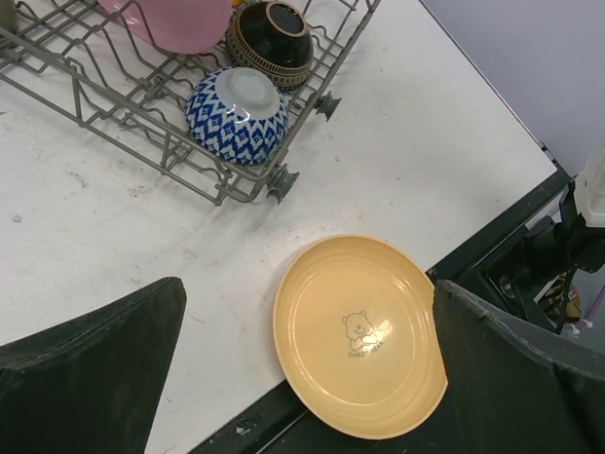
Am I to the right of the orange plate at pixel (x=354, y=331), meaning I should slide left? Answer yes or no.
No
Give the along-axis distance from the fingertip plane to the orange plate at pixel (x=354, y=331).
11.9 cm
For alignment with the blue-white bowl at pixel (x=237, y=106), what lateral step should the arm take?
Left: 8.3 cm
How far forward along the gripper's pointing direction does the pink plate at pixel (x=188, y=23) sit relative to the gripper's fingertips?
36.9 cm
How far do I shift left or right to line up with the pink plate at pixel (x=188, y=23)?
Left: 13.9 cm
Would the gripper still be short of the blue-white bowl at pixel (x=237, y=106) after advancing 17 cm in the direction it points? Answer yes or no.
Yes
